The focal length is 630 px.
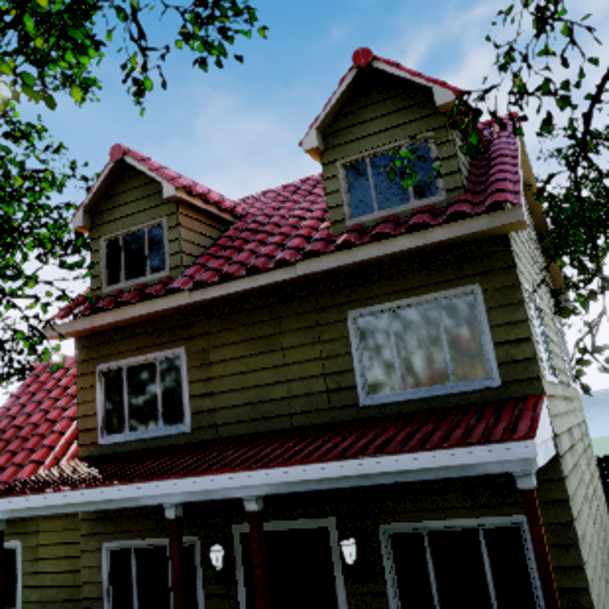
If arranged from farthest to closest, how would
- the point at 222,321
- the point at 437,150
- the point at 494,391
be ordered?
1. the point at 222,321
2. the point at 437,150
3. the point at 494,391

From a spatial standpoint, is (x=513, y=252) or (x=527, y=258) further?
(x=527, y=258)

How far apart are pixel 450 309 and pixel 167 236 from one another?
525cm

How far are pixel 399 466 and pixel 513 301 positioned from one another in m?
3.00

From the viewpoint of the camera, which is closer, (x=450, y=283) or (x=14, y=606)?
(x=450, y=283)

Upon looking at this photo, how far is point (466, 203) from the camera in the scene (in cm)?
866

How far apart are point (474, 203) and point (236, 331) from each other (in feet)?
14.0

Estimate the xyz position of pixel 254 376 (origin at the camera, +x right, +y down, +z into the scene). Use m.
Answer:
(-0.80, 1.11, 10.11)

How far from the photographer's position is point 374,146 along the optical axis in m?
9.68

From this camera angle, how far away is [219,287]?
33.0 feet

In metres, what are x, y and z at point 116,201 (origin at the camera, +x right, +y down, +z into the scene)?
(-3.60, -2.01, 11.91)

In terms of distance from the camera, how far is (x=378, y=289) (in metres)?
9.37

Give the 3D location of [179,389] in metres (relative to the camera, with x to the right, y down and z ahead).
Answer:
(-2.11, 1.42, 10.77)

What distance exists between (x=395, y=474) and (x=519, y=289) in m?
3.19

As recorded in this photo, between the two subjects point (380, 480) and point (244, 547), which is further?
point (244, 547)

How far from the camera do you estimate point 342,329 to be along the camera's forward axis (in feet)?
31.3

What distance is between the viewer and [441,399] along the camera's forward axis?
8.77 m

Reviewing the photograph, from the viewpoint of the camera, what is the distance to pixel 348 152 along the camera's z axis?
32.4 ft

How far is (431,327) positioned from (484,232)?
1.53 m

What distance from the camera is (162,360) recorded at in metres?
11.0

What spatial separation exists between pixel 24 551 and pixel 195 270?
6.98 metres

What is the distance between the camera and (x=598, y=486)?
13.7 meters

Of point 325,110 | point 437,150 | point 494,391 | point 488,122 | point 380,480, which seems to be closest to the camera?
point 380,480
